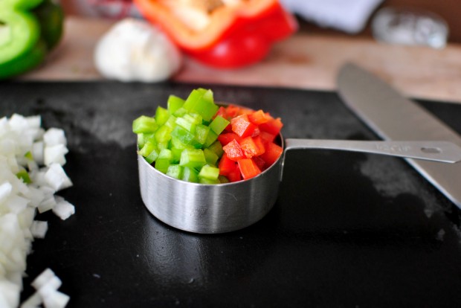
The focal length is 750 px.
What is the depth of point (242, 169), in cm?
29.3
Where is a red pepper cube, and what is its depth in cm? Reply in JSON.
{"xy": [243, 126], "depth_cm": 29.5}
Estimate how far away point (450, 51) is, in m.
0.471
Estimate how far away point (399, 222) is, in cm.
31.9
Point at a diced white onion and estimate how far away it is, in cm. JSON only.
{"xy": [57, 178], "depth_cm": 32.1}
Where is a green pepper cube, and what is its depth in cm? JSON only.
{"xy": [201, 103], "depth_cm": 30.0}
